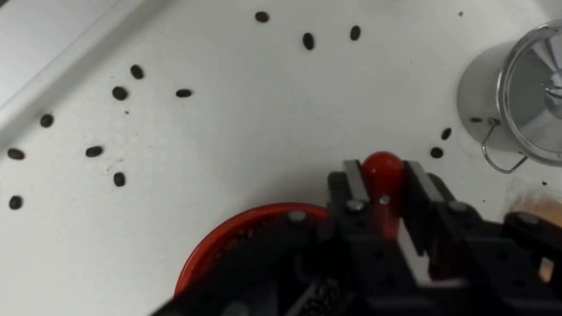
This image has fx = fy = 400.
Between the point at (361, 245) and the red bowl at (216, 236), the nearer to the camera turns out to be the point at (361, 245).
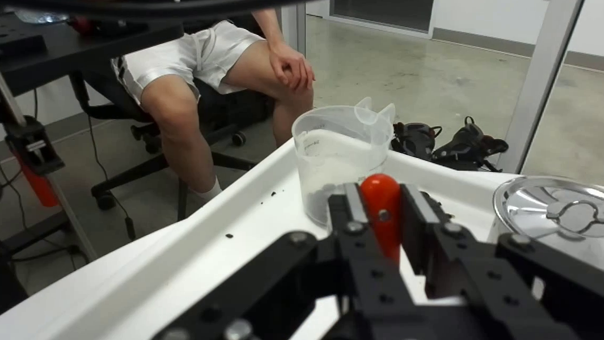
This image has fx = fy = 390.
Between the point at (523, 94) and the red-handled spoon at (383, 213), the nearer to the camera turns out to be the red-handled spoon at (383, 213).
